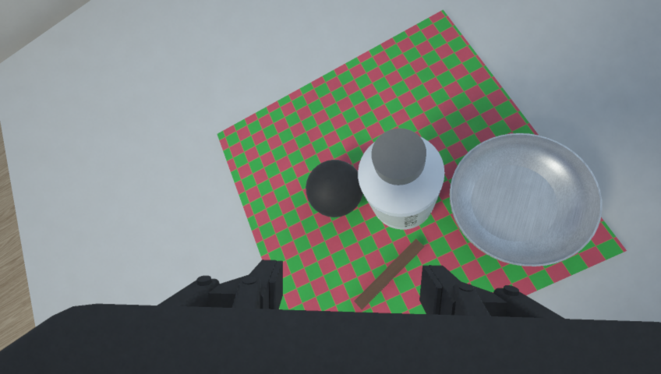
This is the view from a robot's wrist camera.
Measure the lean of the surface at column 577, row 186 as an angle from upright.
46°
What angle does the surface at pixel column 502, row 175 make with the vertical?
90°
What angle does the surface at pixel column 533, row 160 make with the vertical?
61°
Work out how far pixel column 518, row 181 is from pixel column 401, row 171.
148 millimetres
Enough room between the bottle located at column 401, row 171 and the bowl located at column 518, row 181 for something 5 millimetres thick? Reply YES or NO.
YES
